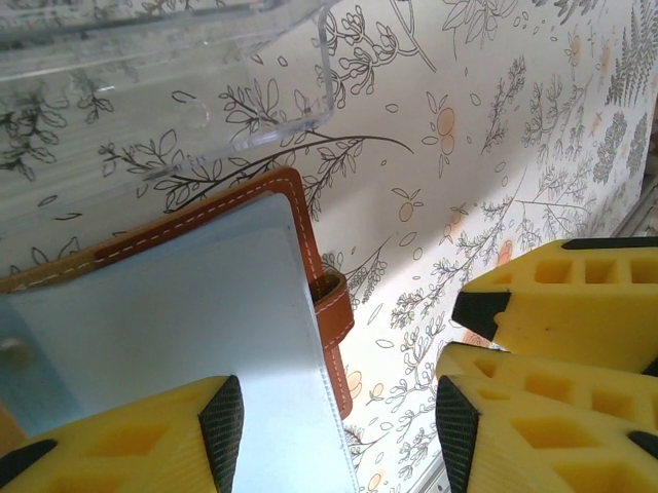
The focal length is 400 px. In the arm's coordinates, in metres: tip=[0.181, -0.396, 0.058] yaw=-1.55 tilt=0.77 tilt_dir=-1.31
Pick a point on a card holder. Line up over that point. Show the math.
Card holder: pixel (207, 309)
Going straight down, the gripper lands at: (267, 346)
Error right in the picture ≈ -0.016 m
Error up in the picture ≈ 0.016 m
Picture right, in the arm's axes = (cos(yaw), sin(yaw)) = (cos(-1.55), sin(-1.55)) = (0.021, -1.000)
Picture up, in the arm's axes = (-sin(yaw), cos(yaw)) = (1.000, 0.021)
Move = error right * picture right + error up * picture up = -0.016 * (0.021, -1.000) + 0.016 * (1.000, 0.021) = (0.016, 0.016) m
Goal = tip + move = (0.181, -0.396) + (0.016, 0.016) = (0.197, -0.380) m
Distance to move = sqrt(0.016^2 + 0.016^2) = 0.023 m
Lined up before the move (within 0.02 m)? 0.023 >= 0.02, so no
